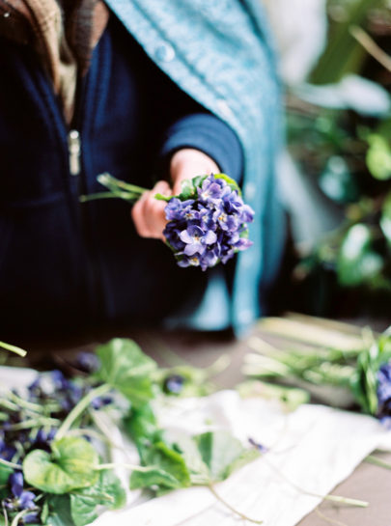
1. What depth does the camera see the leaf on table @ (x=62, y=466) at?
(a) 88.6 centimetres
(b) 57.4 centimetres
b
